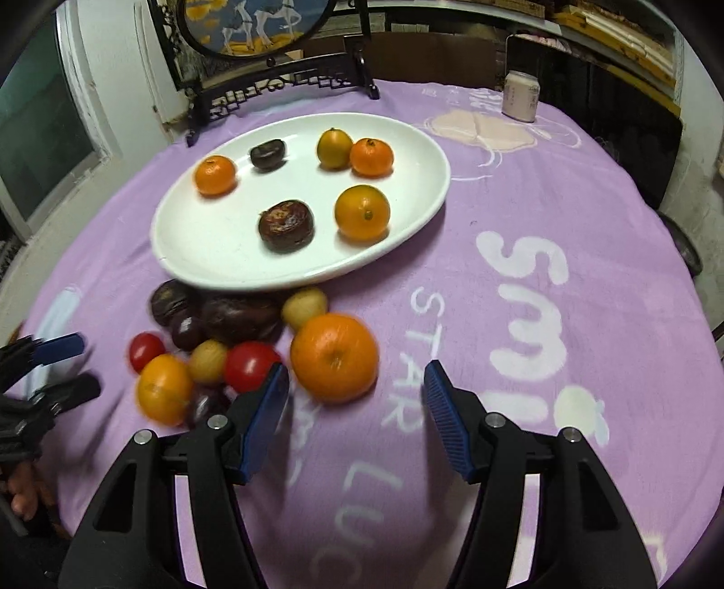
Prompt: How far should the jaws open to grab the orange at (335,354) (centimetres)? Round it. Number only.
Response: 4

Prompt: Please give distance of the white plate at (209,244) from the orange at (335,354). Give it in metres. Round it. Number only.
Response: 0.16

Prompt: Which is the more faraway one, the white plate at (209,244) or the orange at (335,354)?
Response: white plate

